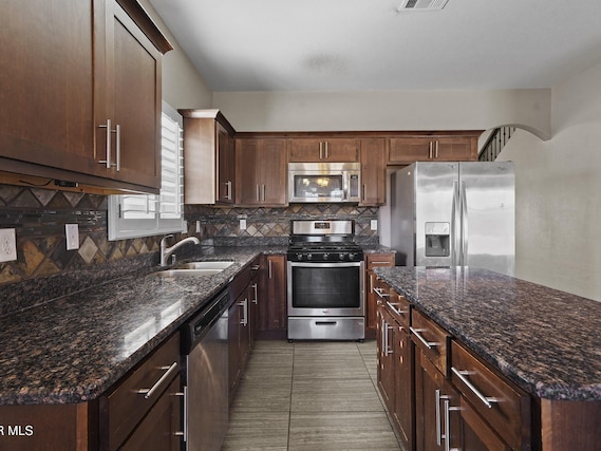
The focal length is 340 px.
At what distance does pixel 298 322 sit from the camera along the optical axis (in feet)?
11.6

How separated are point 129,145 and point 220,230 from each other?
274 cm

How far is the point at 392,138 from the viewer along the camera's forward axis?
390cm

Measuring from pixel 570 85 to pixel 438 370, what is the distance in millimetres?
4116

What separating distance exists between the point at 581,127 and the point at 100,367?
4.72 m

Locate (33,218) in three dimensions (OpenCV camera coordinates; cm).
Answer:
(-107, -3, 137)

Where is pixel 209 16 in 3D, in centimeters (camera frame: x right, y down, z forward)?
(-69, -158, 258)

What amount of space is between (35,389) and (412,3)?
288 cm

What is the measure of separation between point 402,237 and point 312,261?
1009 mm

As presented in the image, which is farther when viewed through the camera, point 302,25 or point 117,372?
point 302,25

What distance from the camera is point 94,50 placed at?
1207 millimetres

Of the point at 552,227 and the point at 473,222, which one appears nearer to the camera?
the point at 473,222

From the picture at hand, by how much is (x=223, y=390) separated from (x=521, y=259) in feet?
14.3

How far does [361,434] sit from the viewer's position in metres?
2.05

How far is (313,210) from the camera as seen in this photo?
420 centimetres

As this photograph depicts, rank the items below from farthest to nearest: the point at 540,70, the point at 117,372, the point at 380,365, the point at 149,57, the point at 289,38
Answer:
1. the point at 540,70
2. the point at 289,38
3. the point at 380,365
4. the point at 149,57
5. the point at 117,372

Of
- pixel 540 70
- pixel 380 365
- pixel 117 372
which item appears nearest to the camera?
pixel 117 372

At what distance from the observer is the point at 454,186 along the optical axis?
3378 millimetres

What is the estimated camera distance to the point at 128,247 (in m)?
2.14

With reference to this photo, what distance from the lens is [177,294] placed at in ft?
5.16

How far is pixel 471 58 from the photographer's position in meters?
3.31

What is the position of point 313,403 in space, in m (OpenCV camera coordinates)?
(0.09, 1.24, 2.39)

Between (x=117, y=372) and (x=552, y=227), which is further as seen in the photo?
(x=552, y=227)
